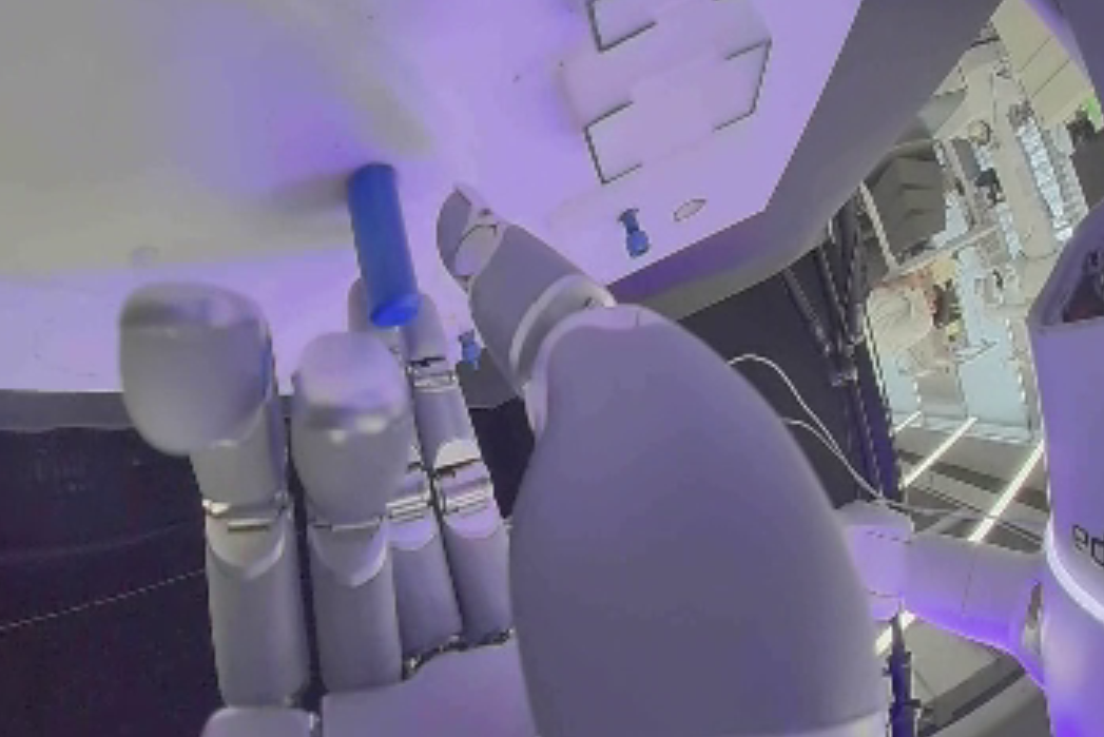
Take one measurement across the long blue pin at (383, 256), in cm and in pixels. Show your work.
Real size ≈ 4.3 cm
Endpoints: (366, 165), (397, 324)
Apparent size = √((397 − 366)² + (324 − 165)²) = 162 px
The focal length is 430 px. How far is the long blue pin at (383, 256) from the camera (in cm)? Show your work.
Distance = focal length × real size ÷ apparent size = 430 × 4.3 ÷ 162 = 11.4 cm
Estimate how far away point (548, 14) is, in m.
0.102
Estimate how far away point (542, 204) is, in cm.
19.5
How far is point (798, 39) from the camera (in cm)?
13.6
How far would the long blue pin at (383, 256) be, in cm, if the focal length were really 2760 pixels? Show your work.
Distance = focal length × real size ÷ apparent size = 2760 × 4.3 ÷ 162 = 73.3 cm
